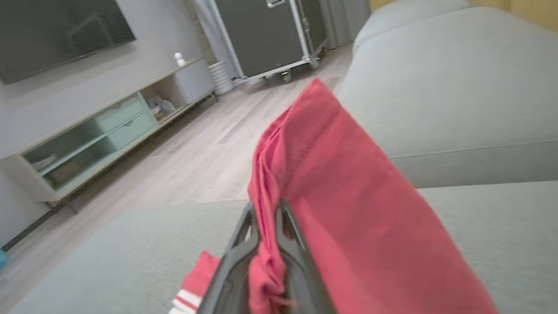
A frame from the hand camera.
the surface at column 168, row 184 range from camera: 5 ft
distance from camera to the surface at column 31, row 28: 6 ft
depth to the surface at column 67, row 67: 6 ft
the surface at column 133, row 11 observed depth: 8 ft
the surface at column 31, row 28 distance from the surface at column 475, row 101: 8 ft
straight-line distance the surface at column 168, row 184 to the surface at column 67, row 67: 4 ft
estimated 3D distance, the surface at column 551, row 129 to the surface at column 133, row 11: 10 ft
